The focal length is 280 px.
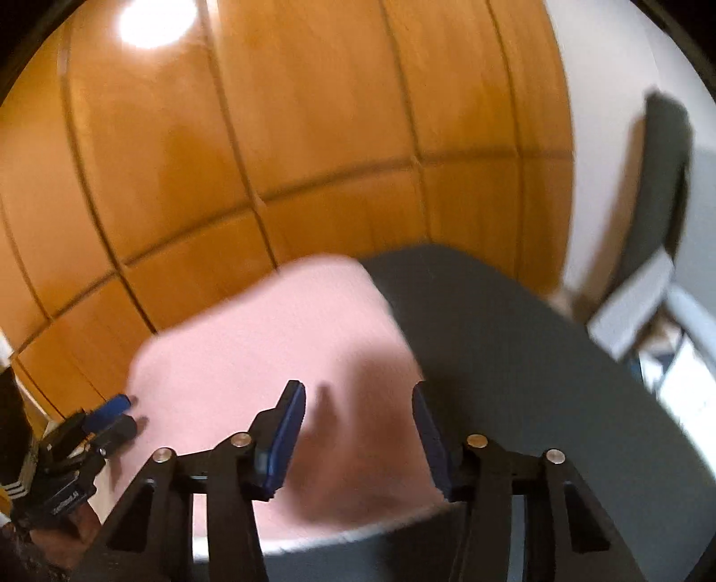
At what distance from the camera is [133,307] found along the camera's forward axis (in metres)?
0.457

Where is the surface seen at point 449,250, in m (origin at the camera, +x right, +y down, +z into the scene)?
(0.163, -0.113, 0.462)

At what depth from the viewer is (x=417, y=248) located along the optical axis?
0.487 meters

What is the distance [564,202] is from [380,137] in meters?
0.759

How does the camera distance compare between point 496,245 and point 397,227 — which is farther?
point 496,245

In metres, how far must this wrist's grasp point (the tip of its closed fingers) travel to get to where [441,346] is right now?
0.177

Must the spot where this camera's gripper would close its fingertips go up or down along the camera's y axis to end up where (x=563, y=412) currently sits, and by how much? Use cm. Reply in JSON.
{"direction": "down", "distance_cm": 4.9}

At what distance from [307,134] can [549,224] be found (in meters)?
0.836

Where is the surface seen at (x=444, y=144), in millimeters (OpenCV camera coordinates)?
(196, -381, 515)

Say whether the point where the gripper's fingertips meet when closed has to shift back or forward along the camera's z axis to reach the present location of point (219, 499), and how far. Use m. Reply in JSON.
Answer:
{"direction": "back", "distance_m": 0.080}

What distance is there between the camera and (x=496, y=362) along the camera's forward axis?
247 mm

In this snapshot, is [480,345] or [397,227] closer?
[480,345]

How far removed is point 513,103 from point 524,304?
629mm

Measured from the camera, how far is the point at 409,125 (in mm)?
469

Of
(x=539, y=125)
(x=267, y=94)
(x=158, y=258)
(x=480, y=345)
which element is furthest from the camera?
(x=539, y=125)

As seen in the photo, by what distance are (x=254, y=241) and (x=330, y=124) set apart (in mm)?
270

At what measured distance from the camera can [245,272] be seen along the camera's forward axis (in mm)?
523

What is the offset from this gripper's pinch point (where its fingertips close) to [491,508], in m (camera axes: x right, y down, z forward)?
(0.030, 0.008, -0.084)

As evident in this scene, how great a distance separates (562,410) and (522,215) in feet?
2.363

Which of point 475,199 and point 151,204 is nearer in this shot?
point 151,204

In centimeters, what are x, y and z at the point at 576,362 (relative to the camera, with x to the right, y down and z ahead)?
(22.4, 5.0, 21.3)

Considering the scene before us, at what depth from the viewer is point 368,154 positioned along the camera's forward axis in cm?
48.0

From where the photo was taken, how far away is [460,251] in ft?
1.483

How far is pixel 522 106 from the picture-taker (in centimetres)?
50.2

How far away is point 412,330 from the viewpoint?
0.312m

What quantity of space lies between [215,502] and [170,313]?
587 mm

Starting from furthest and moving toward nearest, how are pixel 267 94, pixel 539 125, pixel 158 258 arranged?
pixel 539 125
pixel 158 258
pixel 267 94
